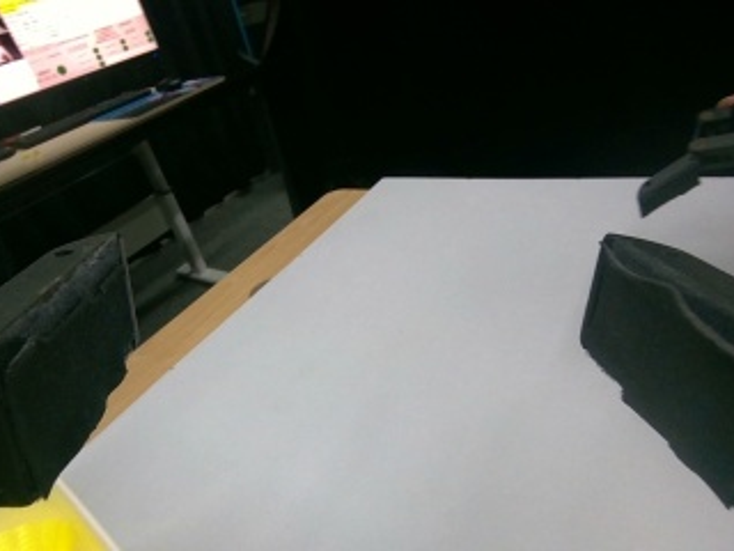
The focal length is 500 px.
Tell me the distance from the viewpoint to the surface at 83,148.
about 1.075 meters

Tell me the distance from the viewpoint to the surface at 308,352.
about 0.427 meters

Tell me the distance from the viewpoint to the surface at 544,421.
about 0.323 meters

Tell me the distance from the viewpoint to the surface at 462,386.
about 0.360 meters

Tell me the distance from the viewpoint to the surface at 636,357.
about 0.081 meters

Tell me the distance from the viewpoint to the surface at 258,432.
about 0.362 meters

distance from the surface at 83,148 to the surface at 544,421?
about 1.132 meters

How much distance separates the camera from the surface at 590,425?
about 0.314 meters

